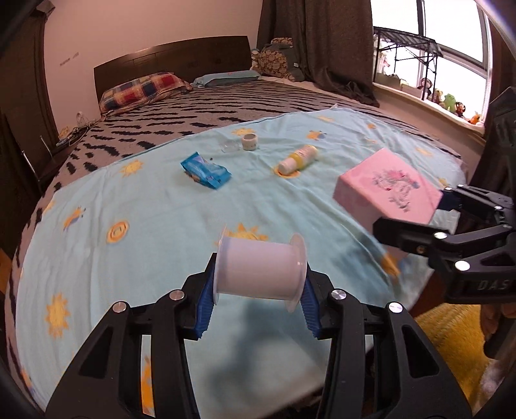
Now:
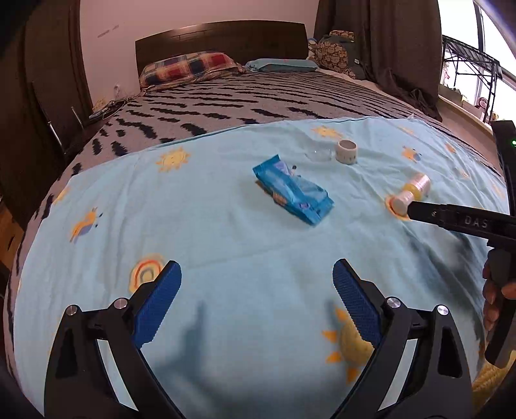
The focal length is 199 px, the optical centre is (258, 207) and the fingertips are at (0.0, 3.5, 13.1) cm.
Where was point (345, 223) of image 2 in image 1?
[238, 185]
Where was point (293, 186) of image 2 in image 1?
[204, 169]
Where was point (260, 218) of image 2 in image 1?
[184, 191]
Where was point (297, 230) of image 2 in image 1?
[206, 193]
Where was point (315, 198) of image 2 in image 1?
[217, 173]
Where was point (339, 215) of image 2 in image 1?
[235, 181]
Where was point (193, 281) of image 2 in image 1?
[144, 227]
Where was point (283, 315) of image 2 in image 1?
[192, 236]
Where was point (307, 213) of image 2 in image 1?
[211, 182]
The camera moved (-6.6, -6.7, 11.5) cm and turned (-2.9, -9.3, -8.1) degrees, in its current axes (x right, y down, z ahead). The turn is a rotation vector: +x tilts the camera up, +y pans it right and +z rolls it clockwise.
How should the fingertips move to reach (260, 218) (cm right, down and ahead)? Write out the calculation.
In image 1: (184, 191)
Lens distortion: small
With the camera's turn undone = (184, 191) rotated by (2.9, 9.3, 8.1) degrees = (222, 174)
Disparity in y = 174 - 218 = -44 px
Pixels from centre = 174 - 207 = -33 px
Depth = (focal length · move down - pixels from centre · move ahead) / disparity = (199 · (-6.7) - (-33) · 11.5) / (-44) = (-1333.3 - (-379.5)) / (-44) = -953.8 / (-44) = 21.7 cm
Right of the camera = (x - centre x) · depth / focal length = (260 - 258) · 21.7 / 199 = 0.2 cm
Down from the camera = (y - centre y) · depth / focal length = (218 - 207) · 21.7 / 199 = 1.2 cm
From the fingertips = (right, down, depth) - fingertips = (0.2, 1.2, 21.7) - (0.0, 3.5, 13.1) = (0.2, -2.3, 8.6) cm
Between the fingers? no
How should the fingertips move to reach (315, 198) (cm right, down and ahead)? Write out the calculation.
In image 1: (217, 173)
Lens distortion: small
With the camera's turn undone = (217, 173) rotated by (2.9, 9.3, 8.1) degrees = (255, 160)
Disparity in x = 255 - 315 = -60 px
Pixels from centre = 255 - 258 = -3 px
Depth = (focal length · move right - pixels from centre · move ahead) / disparity = (199 · (-6.6) - (-3) · 11.5) / (-60) = (-1313.4 - (-34.5)) / (-60) = -1278.9 / (-60) = 21.3 cm
Right of the camera ≈ 6.3 cm
Down from the camera ≈ -1.1 cm
From the fingertips = (right, down, depth) - fingertips = (6.3, -1.1, 21.3) - (0.0, 3.5, 13.1) = (6.3, -4.6, 8.2) cm
Between the fingers? no
